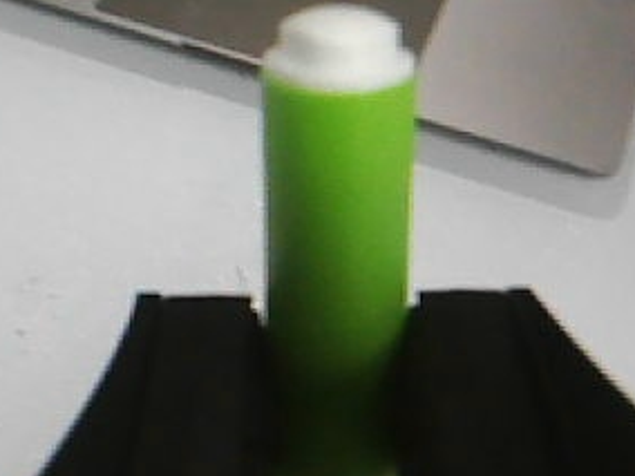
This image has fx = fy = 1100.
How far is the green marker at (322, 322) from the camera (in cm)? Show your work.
True size ≈ 1.3 cm
Edges: (267, 322), (403, 322)
Apparent size = 403 - 267 = 136 px
Distance = focal length * true size / apparent size = 1100 * 1.3 / 136 = 10.5 cm
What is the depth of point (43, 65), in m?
0.455
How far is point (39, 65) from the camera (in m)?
0.455
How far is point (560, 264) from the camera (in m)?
0.392
